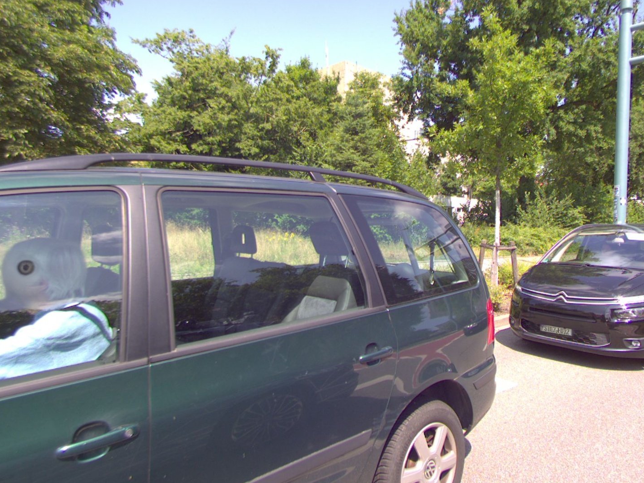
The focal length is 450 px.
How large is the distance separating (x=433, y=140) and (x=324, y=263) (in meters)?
6.00

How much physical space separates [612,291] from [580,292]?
319 millimetres

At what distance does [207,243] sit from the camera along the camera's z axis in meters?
1.64

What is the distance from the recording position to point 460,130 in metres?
8.59

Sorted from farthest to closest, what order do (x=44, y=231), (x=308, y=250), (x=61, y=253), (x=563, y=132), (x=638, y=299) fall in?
1. (x=563, y=132)
2. (x=638, y=299)
3. (x=308, y=250)
4. (x=61, y=253)
5. (x=44, y=231)

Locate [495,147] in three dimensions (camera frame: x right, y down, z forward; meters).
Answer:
(3.45, -1.80, 8.68)

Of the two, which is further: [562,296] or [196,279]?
[562,296]

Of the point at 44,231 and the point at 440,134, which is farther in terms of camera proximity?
the point at 440,134

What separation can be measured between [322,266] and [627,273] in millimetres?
3733

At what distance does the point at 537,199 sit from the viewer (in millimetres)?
22032

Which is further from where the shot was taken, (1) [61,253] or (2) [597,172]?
(2) [597,172]

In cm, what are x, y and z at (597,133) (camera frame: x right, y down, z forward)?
(1423, -533, 2225)

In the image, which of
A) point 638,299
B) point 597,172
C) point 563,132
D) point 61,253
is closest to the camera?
point 61,253

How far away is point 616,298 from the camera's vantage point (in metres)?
4.71

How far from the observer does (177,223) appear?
1.50m

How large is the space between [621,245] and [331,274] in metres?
5.52

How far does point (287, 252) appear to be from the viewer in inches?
89.8

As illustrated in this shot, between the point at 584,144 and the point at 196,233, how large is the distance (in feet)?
85.2

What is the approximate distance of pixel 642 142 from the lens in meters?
30.8

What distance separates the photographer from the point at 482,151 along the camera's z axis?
28.0 ft

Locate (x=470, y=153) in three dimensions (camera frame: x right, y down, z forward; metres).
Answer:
(3.01, -1.72, 8.91)

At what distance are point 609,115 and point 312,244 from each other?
2858 cm

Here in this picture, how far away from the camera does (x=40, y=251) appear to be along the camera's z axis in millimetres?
1409
